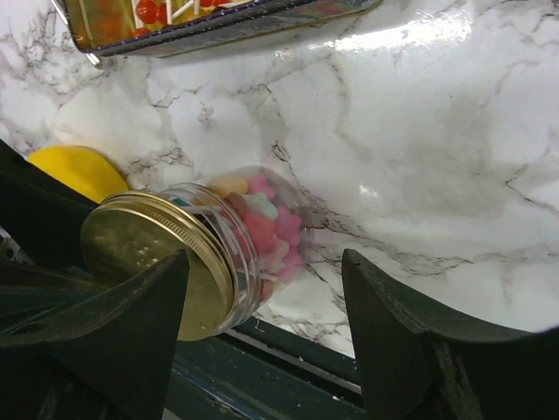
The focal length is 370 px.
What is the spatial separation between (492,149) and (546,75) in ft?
0.10

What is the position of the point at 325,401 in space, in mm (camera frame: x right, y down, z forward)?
(32, 133, 253)

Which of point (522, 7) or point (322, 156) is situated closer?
point (522, 7)

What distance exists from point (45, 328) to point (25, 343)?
0.02 metres

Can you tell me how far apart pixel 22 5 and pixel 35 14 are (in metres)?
0.02

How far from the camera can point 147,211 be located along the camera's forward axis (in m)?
0.16

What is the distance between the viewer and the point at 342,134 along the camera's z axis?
189mm

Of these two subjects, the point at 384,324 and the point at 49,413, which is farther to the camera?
the point at 384,324

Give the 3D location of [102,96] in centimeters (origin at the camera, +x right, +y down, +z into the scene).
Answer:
(-14.7, -9.4, 30.2)

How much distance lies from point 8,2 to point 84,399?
42.3 cm

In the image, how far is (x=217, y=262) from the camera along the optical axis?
0.515ft

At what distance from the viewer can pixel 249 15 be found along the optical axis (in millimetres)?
149

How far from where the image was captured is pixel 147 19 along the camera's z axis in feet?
0.74

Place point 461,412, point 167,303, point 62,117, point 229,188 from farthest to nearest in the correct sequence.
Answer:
point 62,117 → point 229,188 → point 167,303 → point 461,412

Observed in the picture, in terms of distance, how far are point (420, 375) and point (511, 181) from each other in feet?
0.39

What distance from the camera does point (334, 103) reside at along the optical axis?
18.7 cm

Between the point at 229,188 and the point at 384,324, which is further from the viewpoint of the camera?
the point at 229,188

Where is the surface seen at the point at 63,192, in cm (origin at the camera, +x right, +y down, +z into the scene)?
(-11.1, -0.9, 18.6)

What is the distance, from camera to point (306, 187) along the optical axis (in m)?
0.21

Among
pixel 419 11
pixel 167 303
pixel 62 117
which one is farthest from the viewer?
pixel 62 117

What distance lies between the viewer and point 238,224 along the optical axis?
0.18 m

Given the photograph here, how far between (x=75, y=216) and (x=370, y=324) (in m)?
0.16

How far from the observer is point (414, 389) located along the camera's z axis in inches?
2.76
